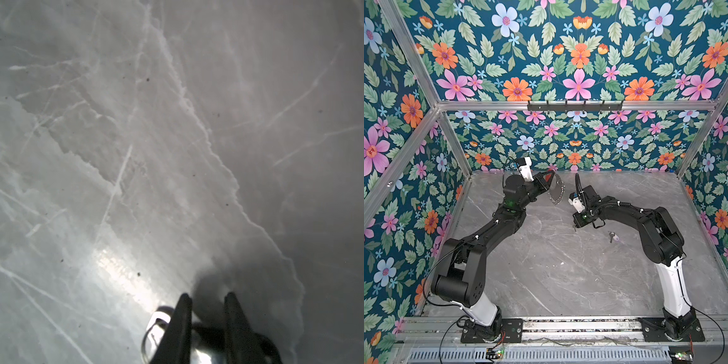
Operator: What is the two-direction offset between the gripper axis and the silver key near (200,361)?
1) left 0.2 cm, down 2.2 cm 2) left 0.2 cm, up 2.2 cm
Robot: 1
